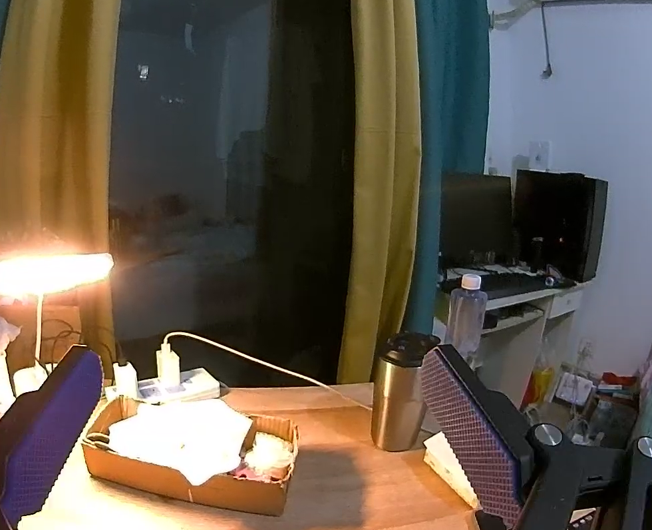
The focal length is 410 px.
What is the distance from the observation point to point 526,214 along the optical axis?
5.780 ft

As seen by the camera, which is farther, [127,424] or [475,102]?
[475,102]

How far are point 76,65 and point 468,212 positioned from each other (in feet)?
4.853

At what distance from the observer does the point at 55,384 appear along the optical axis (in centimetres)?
8.4

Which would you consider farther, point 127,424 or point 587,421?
point 587,421

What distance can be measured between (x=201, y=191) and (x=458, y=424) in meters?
1.007

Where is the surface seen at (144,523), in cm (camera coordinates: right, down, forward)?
(-19.5, 30.9, 37.5)

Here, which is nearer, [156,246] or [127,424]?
[127,424]

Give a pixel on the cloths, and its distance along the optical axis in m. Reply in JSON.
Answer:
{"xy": [187, 434], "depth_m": 0.480}

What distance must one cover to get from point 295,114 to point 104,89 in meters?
0.679

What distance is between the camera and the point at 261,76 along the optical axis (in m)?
1.086

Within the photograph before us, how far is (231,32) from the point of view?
39.14 inches

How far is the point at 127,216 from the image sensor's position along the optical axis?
0.871 metres

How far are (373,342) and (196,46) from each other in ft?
3.166

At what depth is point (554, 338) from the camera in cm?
179.4

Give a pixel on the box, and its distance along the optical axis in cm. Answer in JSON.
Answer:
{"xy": [195, 481], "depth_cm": 37.3}

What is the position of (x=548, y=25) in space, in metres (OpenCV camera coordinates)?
(1.280, -1.237, 1.714)

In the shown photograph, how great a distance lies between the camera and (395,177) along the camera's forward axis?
3.664 ft

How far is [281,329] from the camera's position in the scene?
1.248 metres
